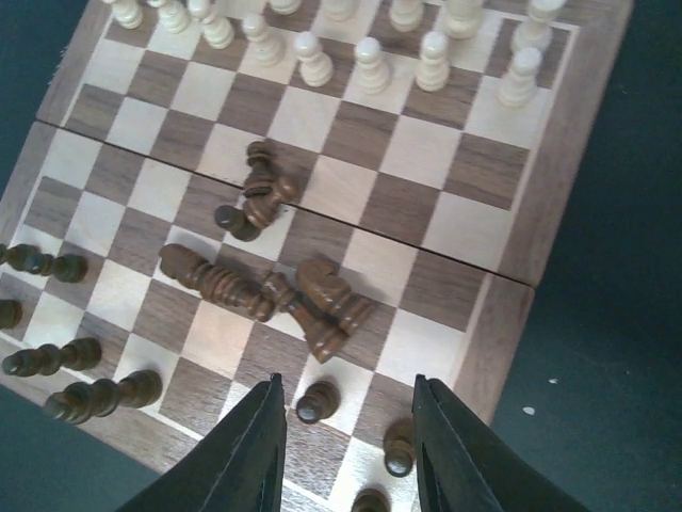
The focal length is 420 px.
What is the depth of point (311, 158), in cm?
20.5
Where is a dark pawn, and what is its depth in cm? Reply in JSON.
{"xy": [81, 354], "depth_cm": 20.5}
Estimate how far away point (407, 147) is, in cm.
19.6
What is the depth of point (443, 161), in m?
0.191
